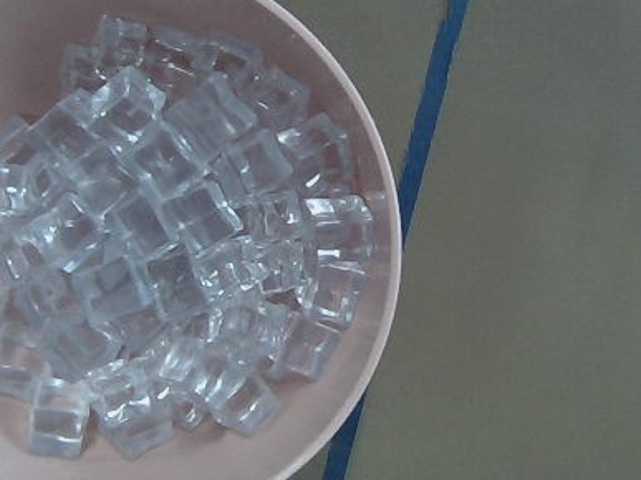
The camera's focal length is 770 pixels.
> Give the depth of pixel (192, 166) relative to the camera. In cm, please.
30.3 cm
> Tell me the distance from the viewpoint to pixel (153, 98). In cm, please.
30.8 cm
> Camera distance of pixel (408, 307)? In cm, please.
35.4 cm
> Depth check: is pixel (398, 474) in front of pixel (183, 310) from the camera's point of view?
No
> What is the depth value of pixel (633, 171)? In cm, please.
34.3 cm
